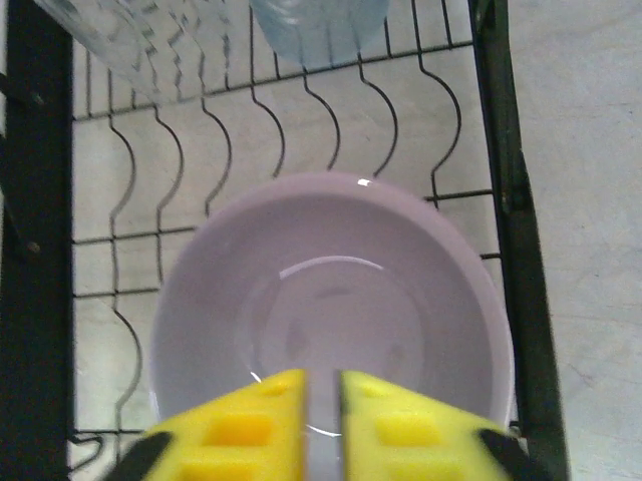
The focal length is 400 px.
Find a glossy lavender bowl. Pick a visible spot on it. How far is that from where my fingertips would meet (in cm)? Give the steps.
Where the fingertips would meet: pixel (322, 390), depth ≈ 9.3 cm
Glossy lavender bowl: pixel (324, 273), depth ≈ 23.3 cm
Forward = object depth - fingertip depth = 23.3 - 9.3 = 14.0 cm
Right of the fingertips ≈ 0.3 cm
Down from the fingertips ≈ -1.7 cm
Straight-line distance = √(forward² + right² + down²) = √(14.0² + 0.3² + (-1.7)²) = 14.1 cm
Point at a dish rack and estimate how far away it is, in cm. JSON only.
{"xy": [90, 246], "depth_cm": 27.5}
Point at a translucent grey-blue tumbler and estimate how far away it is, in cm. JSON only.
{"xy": [317, 34], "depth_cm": 23.6}
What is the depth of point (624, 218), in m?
0.23
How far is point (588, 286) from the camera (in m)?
0.23
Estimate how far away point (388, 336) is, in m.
0.22
